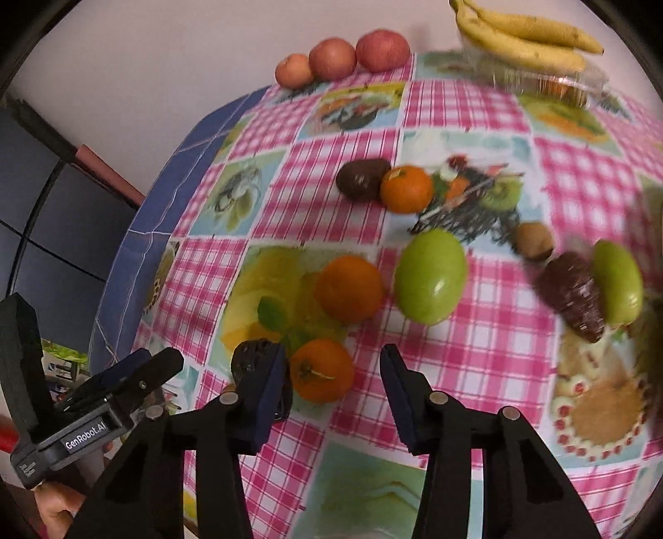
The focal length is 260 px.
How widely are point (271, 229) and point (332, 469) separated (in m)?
0.19

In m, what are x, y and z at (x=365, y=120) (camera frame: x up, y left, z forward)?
(0.167, -0.036, 0.217)

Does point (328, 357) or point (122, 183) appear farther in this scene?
point (122, 183)

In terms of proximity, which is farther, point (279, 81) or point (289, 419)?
point (279, 81)

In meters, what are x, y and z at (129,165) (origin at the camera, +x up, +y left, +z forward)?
(0.582, 0.978, 0.842)

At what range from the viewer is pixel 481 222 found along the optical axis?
14.2cm

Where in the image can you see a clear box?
[551,78]

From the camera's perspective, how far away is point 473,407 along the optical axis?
108mm

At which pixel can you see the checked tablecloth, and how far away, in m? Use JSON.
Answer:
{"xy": [331, 145], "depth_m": 0.224}

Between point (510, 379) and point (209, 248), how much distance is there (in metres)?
0.28

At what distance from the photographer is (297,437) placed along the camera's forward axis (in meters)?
0.14

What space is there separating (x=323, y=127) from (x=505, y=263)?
224 millimetres

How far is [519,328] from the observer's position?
112 mm

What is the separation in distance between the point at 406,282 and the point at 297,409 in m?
0.10

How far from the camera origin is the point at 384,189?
0.15 metres

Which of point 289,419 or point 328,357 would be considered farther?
point 289,419

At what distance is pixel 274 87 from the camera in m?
0.39

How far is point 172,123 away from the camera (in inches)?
21.74

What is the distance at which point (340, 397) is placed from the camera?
0.13m
